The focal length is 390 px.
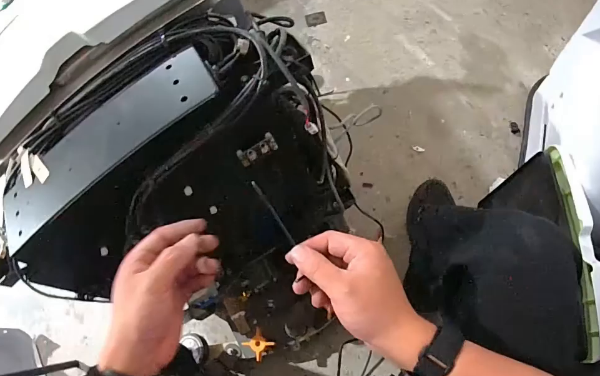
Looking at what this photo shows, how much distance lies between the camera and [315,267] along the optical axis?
0.999 feet

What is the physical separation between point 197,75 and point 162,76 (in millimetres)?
39

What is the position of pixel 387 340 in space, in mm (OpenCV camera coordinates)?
(67, 116, 273)

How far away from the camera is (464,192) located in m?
0.84

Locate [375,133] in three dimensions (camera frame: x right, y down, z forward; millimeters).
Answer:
(189, -142, 968)

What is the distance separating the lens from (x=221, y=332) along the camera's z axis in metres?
0.85

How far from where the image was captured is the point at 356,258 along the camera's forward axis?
0.30 m

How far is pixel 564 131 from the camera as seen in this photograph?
611mm

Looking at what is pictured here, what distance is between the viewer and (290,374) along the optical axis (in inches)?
29.79

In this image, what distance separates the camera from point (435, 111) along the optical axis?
94.8cm

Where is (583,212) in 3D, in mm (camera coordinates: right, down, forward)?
(435, 17, 480)

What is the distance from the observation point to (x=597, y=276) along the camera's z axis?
0.44m

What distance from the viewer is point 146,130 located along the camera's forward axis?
316 millimetres
